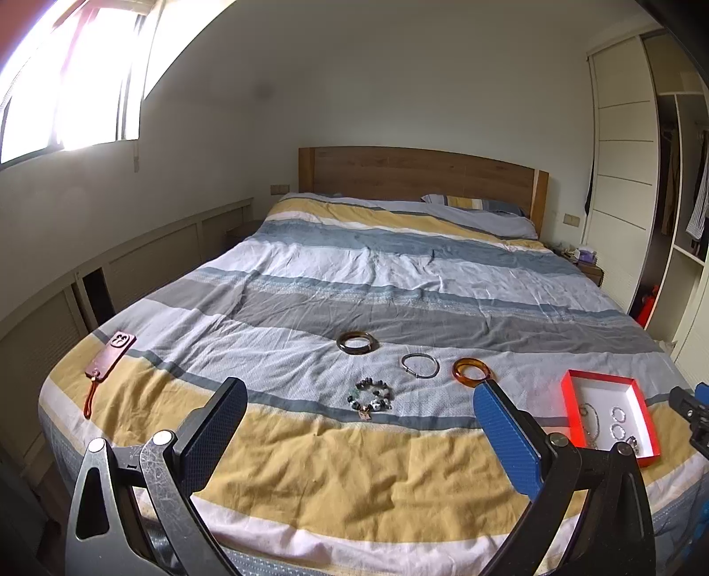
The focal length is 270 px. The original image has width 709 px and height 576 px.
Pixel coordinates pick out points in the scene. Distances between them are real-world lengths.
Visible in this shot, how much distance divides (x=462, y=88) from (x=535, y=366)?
195.7 cm

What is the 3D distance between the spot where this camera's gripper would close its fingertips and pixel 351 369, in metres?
0.346

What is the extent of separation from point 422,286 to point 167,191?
1.423 meters

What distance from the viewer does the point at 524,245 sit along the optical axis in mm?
1358

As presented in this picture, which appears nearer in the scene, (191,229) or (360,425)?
(360,425)

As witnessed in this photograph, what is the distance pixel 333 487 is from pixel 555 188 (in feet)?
7.570

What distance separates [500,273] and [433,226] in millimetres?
597

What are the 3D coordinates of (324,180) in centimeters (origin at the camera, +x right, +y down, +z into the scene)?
(-26.4, -88.7, 185.4)

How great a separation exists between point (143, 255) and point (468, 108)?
7.400 feet

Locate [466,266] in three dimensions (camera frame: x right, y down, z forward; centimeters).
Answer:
(40.3, -13.7, 98.2)

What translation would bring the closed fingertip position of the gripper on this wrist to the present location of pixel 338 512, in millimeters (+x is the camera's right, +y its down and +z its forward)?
(-25, 205, 112)

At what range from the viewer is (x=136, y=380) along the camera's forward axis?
1.156 ft

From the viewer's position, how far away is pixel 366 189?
6.003ft

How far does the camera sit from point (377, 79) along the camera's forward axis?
1.492 meters

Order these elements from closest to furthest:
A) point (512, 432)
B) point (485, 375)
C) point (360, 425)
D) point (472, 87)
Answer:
point (512, 432) < point (360, 425) < point (485, 375) < point (472, 87)

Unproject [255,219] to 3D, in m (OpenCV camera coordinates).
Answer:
(-0.896, -0.706, 2.133)

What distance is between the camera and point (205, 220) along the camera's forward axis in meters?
1.552

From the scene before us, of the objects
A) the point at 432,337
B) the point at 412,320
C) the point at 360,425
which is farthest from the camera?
the point at 412,320

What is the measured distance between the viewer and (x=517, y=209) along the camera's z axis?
1613 millimetres

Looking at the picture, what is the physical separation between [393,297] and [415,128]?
1.544 m

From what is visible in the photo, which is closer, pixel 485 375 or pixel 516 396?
pixel 516 396

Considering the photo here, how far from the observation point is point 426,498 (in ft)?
0.824

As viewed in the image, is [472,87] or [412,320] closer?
[412,320]

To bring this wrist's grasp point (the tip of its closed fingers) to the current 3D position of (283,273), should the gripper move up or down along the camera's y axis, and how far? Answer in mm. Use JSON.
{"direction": "up", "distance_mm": 125}

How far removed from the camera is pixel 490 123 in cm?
149.3

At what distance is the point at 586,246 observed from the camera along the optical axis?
63.59 inches

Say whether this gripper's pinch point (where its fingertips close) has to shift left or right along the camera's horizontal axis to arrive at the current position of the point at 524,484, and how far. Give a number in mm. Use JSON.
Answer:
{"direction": "right", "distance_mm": 51}
